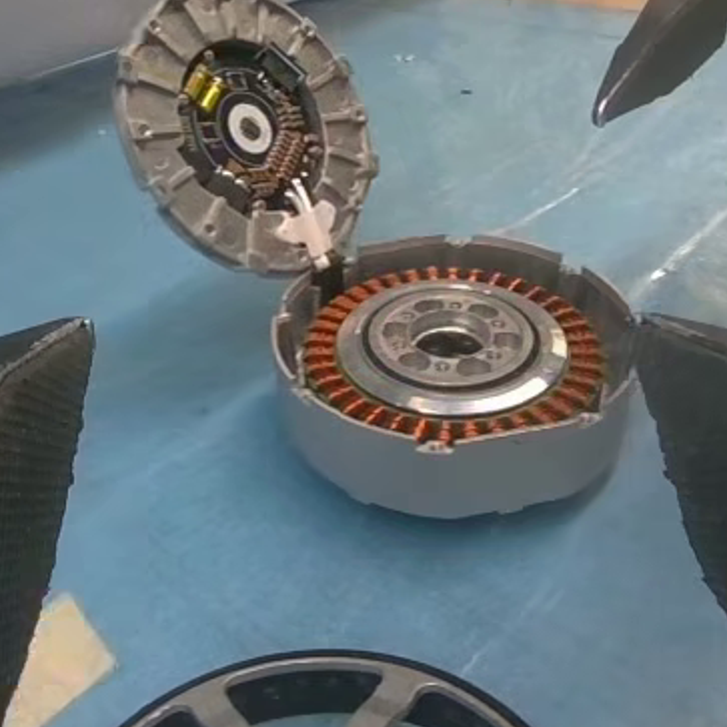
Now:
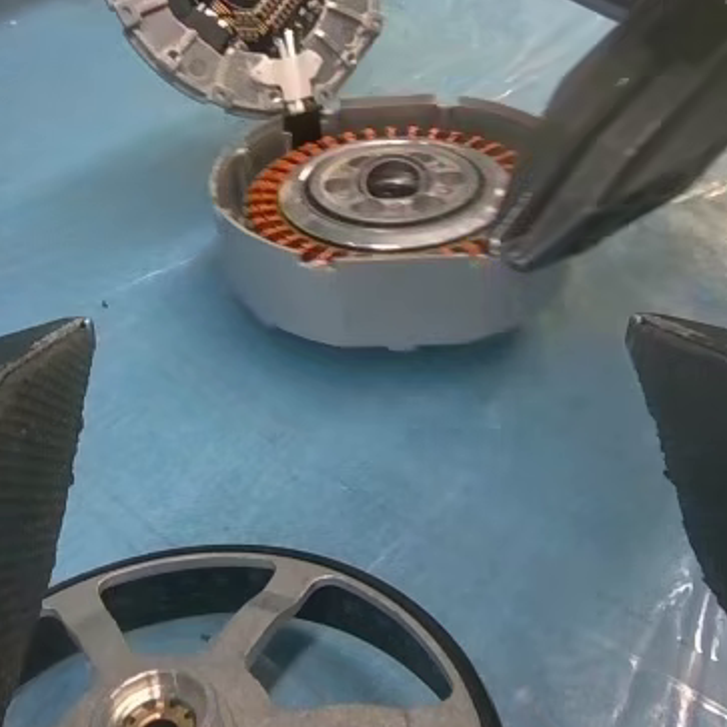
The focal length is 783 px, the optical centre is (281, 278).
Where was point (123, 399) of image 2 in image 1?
[228, 504]
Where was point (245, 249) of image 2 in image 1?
moved
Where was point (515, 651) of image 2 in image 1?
out of view
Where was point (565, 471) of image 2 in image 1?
[646, 578]
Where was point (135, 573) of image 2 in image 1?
[253, 674]
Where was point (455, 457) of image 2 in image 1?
[540, 563]
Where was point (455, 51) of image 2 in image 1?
[519, 150]
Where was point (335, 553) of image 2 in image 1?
[432, 656]
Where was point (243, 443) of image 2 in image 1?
[340, 548]
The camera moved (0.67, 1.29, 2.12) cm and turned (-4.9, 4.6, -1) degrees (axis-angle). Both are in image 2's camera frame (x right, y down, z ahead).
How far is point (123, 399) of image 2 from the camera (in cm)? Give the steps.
Match in image 1: (228, 504)
Lens distortion: small
Corrected for the turn = (228, 504) rotated by (4.9, -4.6, 1) degrees = (163, 433)
Parallax in x = 163 - 123 = 40 px
Pixels from centre = 163 - 281 = -118 px
Depth = (focal length × move right - pixels from centre × move ahead) / parallax = (783 × 0.67 - (-118) × 2.12) / 40 = (524.61 - (-250.16)) / 40 = 774.77 / 40 = 19.4 cm
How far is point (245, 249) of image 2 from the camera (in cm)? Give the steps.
Match in image 1: it moved, so can't triangulate
Depth ≈ 18.9 cm
